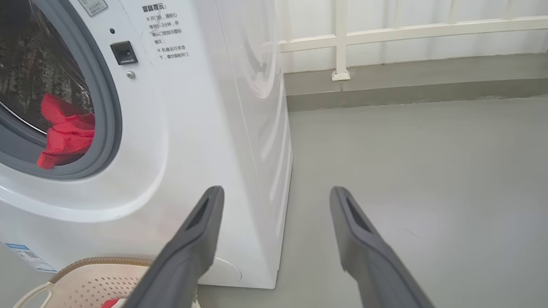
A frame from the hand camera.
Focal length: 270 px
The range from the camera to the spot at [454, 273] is 502 mm.
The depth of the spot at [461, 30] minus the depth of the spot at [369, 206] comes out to 396 mm.
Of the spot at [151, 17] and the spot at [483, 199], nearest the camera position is the spot at [151, 17].
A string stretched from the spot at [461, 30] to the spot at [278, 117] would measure 960 mm.
